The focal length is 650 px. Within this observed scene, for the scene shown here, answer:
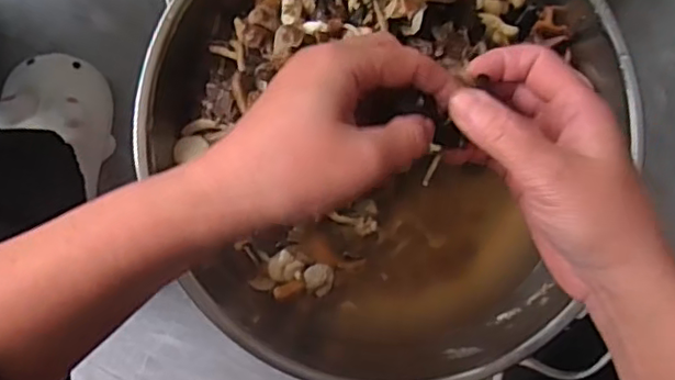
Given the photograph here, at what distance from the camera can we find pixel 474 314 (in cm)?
52.7

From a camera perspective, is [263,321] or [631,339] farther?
[263,321]

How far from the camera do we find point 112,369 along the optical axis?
28.87 inches

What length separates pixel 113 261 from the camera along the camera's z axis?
24.9 cm

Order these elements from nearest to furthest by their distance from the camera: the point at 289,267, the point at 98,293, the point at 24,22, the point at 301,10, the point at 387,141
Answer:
1. the point at 98,293
2. the point at 387,141
3. the point at 301,10
4. the point at 289,267
5. the point at 24,22

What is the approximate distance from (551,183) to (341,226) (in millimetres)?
232

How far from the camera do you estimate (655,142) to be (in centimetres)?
80.7

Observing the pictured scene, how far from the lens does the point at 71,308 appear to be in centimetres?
24.3

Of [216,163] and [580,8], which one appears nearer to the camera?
[216,163]

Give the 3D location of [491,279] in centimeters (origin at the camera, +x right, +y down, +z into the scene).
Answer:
(12.4, 7.2, 52.1)

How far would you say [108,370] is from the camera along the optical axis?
0.73 m

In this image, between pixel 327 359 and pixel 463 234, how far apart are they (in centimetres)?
14.7

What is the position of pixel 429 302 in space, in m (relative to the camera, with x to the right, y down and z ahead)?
(0.075, 0.091, 0.525)

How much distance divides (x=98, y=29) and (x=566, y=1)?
0.50 meters

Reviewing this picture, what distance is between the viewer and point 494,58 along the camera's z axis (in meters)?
0.33

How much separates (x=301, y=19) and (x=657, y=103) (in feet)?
1.83

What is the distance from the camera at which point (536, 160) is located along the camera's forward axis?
0.931 feet

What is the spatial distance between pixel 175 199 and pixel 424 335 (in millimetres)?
323

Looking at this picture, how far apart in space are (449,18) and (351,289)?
212 mm

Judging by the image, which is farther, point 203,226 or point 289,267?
point 289,267

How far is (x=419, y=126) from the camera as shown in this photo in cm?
29.9

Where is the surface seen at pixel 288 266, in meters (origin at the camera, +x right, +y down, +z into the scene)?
(-0.036, 0.056, 0.486)

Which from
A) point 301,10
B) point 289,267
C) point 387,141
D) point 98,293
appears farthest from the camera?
point 289,267
